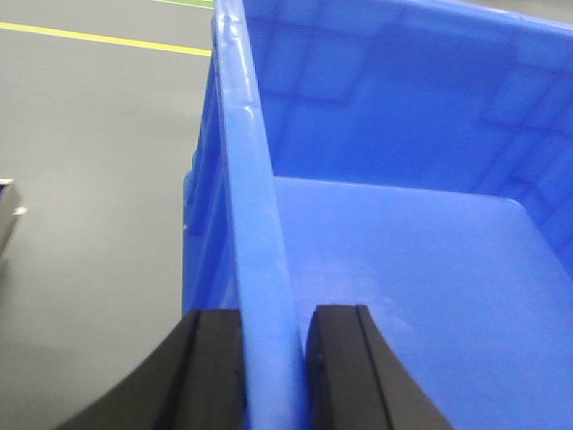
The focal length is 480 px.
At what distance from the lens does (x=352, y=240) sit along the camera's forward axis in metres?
0.37

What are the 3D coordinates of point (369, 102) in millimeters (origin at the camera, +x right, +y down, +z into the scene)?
(60, -82, 345)

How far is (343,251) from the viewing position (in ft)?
1.17

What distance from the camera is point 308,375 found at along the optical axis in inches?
4.19

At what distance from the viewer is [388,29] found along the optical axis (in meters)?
0.30

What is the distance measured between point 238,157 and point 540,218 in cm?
40.3

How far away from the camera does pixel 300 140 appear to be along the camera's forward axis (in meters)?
0.37

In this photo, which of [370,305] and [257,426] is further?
[370,305]

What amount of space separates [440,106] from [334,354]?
300mm

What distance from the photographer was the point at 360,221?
0.38 meters

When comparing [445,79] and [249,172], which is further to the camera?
[445,79]

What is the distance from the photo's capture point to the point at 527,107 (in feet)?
1.21

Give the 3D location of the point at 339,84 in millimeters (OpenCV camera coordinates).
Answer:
(37, -91, 331)

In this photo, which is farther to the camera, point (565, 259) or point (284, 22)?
point (565, 259)

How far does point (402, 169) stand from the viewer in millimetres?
403

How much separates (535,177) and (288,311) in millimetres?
386

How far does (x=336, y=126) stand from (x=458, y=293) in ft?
0.51

